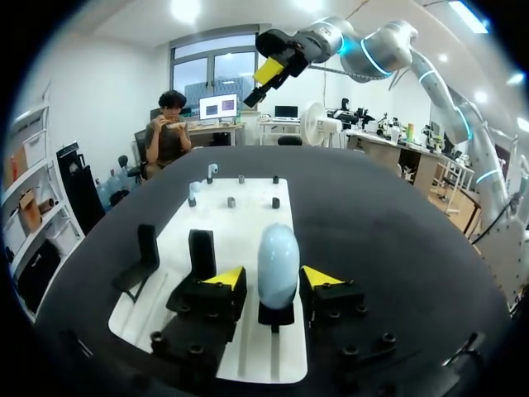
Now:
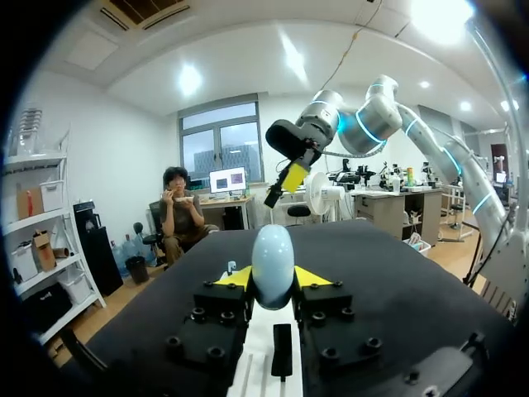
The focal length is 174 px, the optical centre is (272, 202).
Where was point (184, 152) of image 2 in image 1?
[175, 81]
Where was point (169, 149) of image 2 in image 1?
[159, 79]
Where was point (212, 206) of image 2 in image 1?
[199, 132]
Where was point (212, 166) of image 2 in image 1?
[203, 95]
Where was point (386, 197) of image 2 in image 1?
[382, 144]
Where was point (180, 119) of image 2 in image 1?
[172, 49]
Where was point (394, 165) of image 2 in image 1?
[394, 119]
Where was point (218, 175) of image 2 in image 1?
[209, 102]
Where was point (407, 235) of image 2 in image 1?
hidden
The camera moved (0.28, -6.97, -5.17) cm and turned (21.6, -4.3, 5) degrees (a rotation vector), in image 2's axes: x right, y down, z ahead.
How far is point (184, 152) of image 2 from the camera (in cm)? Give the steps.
Match in image 1: (175, 81)
Lens distortion: too large to triangulate
Estimated depth ≈ 303.8 cm
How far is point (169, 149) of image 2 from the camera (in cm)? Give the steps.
Match in image 1: (159, 79)
Lens distortion: too large to triangulate
Estimated depth ≈ 282.1 cm
